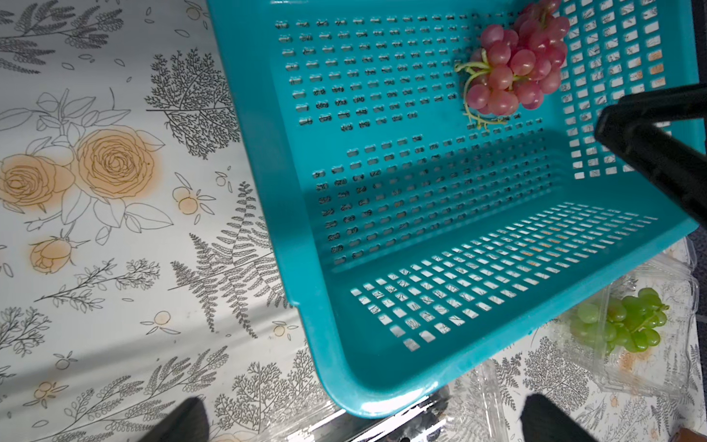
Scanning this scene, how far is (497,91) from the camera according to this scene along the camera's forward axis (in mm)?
276

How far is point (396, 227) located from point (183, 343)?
16.9cm

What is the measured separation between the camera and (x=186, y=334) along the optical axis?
21.0 centimetres

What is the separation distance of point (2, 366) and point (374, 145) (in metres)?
0.255

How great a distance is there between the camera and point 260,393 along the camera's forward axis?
0.745 feet

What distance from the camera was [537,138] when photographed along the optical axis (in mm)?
328

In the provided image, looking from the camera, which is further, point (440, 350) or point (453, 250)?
point (453, 250)

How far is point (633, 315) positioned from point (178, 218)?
450 millimetres

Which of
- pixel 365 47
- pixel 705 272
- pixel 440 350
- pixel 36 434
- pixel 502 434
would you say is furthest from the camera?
pixel 705 272

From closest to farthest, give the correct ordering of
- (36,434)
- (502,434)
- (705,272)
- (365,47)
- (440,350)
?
(440,350)
(36,434)
(365,47)
(502,434)
(705,272)

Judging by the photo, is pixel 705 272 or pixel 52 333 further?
pixel 705 272

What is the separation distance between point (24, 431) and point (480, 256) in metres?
0.291

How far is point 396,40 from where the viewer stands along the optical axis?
266 millimetres

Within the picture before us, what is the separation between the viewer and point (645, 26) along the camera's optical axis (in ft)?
0.844

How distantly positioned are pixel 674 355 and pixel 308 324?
1.922ft

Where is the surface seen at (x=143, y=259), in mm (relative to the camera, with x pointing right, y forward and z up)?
(-128, 201, -22)

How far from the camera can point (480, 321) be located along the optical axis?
0.571 feet

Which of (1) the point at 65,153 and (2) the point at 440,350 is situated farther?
(1) the point at 65,153

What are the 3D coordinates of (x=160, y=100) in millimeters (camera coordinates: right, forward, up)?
(-119, 204, 70)

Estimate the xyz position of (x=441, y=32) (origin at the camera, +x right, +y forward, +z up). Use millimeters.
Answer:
(77, 283, 153)

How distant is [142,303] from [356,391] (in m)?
0.146

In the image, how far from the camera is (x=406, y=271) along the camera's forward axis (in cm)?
23.2

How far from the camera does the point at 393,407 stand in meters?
0.143
